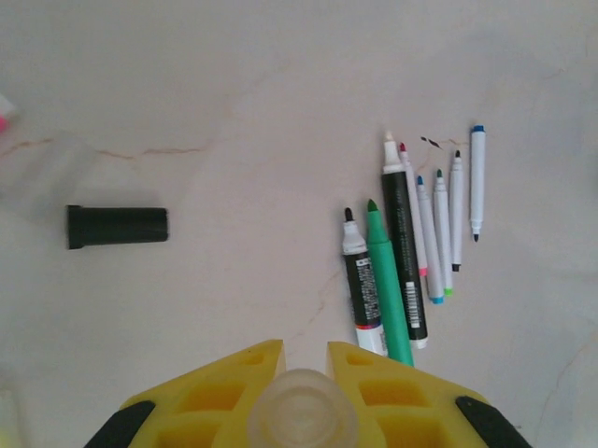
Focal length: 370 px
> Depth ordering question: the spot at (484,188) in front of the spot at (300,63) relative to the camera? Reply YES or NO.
NO
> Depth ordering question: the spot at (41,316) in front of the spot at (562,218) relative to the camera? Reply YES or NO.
YES
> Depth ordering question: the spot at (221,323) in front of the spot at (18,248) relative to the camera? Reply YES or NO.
NO
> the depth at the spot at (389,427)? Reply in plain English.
Maybe 5.7 cm.
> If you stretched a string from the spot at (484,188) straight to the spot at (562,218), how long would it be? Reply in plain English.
About 12.7 cm.
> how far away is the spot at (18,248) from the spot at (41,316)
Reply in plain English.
Somewhere around 2.8 cm.
